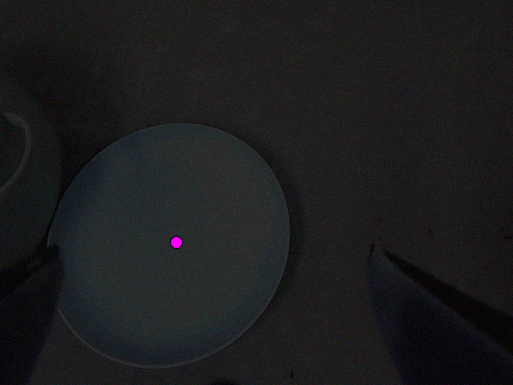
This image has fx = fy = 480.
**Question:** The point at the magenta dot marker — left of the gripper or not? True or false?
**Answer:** True.

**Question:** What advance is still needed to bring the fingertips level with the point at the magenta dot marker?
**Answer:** ~239 millimeters.

